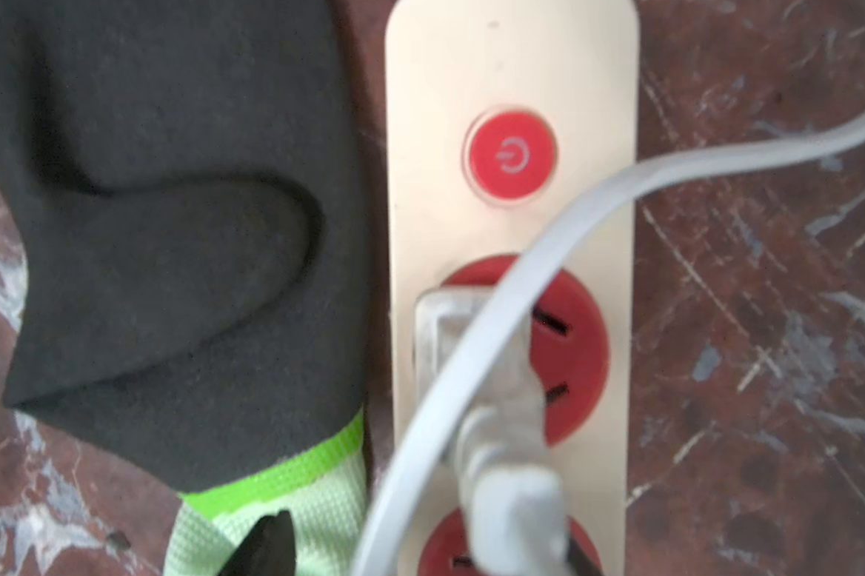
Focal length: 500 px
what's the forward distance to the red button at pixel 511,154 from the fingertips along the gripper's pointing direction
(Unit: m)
0.027 m

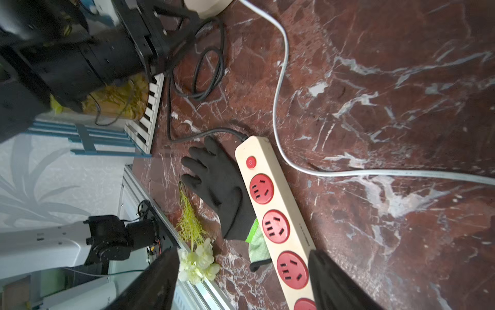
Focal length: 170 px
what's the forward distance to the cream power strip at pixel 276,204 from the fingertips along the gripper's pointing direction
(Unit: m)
0.101 m

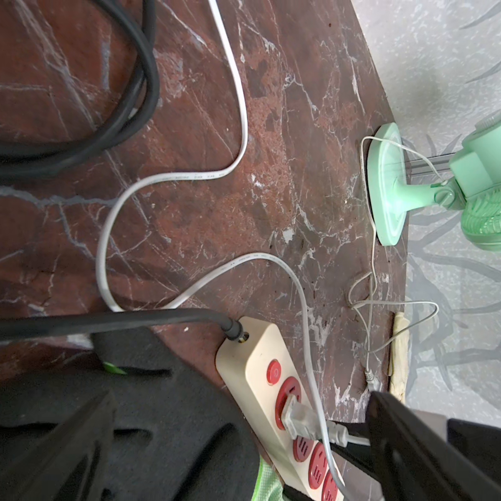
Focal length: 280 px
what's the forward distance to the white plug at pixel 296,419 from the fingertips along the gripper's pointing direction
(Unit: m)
0.073 m

